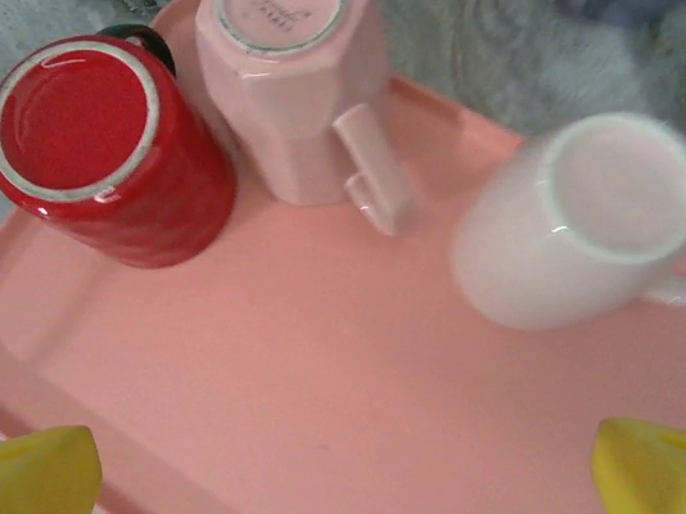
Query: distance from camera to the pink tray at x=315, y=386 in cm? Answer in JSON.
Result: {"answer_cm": 25.2}
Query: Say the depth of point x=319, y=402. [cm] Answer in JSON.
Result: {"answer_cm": 25.0}
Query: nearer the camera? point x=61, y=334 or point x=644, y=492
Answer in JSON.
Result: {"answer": "point x=644, y=492"}
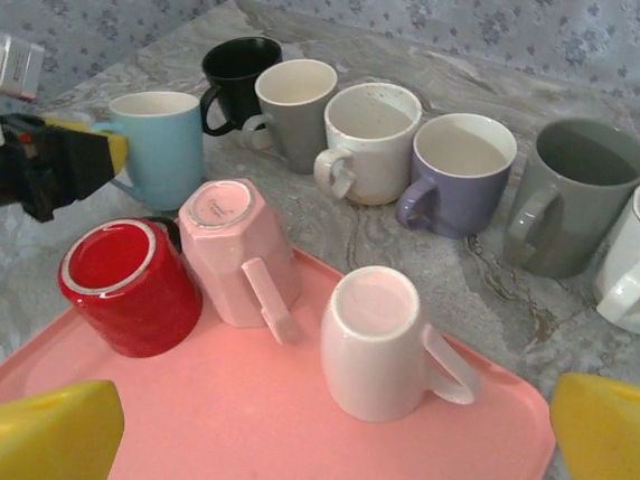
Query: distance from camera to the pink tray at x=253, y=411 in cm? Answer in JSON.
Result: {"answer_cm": 33.0}
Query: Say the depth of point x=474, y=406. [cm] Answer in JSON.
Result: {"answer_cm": 31.4}
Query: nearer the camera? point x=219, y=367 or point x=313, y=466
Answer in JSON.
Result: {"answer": "point x=313, y=466"}
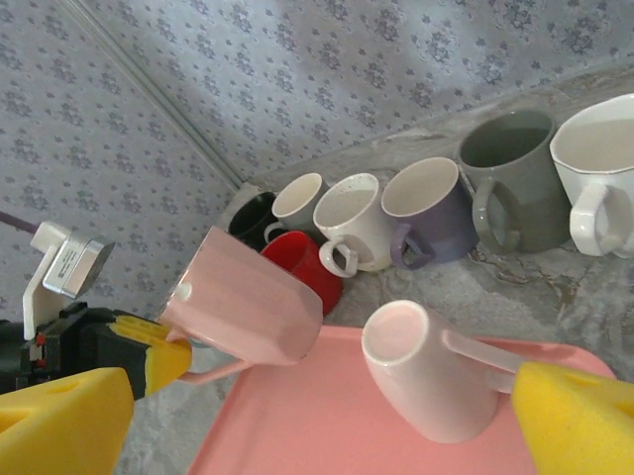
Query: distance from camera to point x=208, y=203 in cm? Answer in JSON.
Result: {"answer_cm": 97.7}
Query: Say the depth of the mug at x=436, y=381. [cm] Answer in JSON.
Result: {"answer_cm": 26.6}
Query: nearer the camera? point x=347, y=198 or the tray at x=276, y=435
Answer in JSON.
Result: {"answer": "tray at x=276, y=435"}
